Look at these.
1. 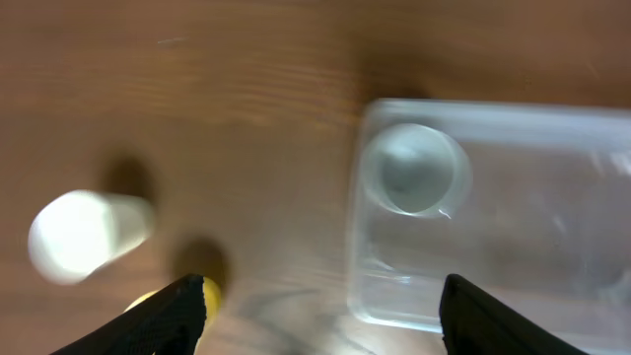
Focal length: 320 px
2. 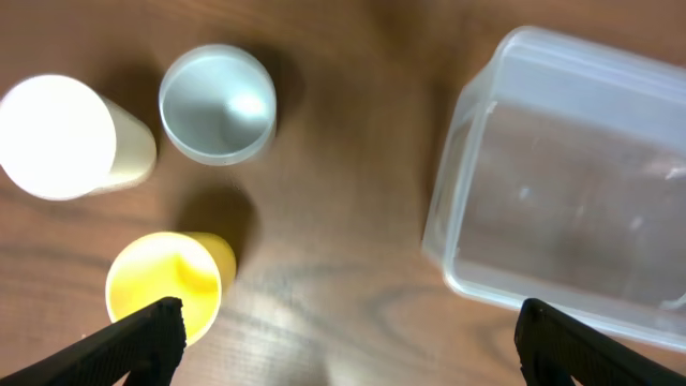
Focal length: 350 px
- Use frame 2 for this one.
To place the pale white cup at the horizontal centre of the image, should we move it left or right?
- right
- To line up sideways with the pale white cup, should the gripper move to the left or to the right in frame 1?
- left
